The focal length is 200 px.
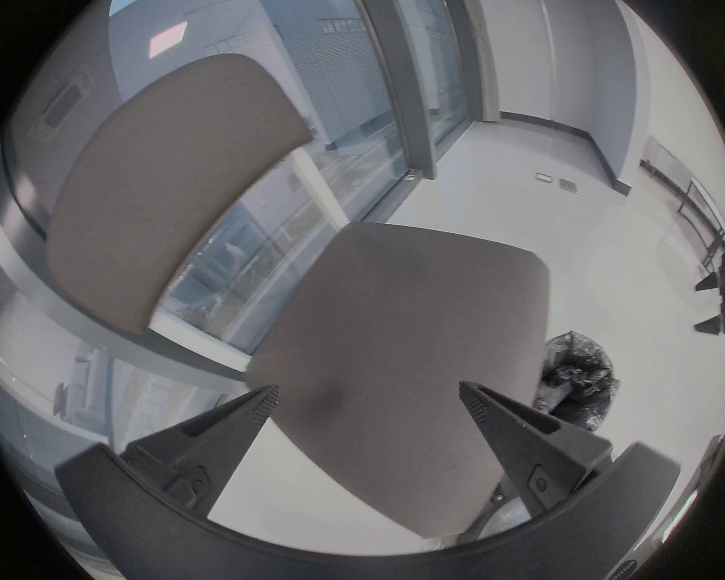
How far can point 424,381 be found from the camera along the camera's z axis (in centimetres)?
18.4

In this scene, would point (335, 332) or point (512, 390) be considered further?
point (335, 332)

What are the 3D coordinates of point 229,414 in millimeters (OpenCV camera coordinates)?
(-51, 48, 59)

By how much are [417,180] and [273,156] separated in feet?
3.63

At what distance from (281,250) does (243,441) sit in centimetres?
75.1

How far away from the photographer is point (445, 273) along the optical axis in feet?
0.80

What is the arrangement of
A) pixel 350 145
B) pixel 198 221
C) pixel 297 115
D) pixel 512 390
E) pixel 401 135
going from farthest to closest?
pixel 401 135 > pixel 350 145 > pixel 297 115 > pixel 198 221 > pixel 512 390

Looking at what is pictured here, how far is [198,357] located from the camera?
0.48 meters

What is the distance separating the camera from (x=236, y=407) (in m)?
0.07

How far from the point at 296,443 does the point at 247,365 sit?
0.15 m

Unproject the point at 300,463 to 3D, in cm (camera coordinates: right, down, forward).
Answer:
(-21.3, 60.0, 52.1)

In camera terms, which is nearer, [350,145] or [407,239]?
[407,239]

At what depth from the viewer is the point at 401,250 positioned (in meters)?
0.29

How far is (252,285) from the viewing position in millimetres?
683

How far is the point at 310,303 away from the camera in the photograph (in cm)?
29.4

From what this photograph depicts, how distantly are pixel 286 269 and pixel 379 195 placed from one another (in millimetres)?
660

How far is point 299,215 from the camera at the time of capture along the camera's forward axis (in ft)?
2.39

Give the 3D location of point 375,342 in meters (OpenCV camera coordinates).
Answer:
(0.016, 0.061, 0.225)

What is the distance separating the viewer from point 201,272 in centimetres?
51.9

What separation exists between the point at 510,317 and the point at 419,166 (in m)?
1.21

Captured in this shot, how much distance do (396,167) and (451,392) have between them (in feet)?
4.00

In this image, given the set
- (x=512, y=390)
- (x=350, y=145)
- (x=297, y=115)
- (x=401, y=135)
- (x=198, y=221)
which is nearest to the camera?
(x=512, y=390)

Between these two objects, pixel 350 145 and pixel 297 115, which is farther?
pixel 350 145
